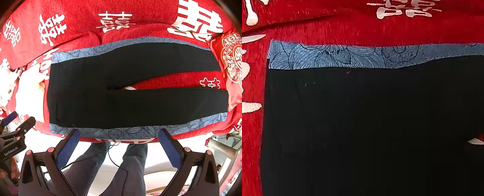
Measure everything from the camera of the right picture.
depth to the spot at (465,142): 317 mm
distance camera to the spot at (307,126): 302 mm
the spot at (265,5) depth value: 372 mm
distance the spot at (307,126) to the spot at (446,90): 247 mm
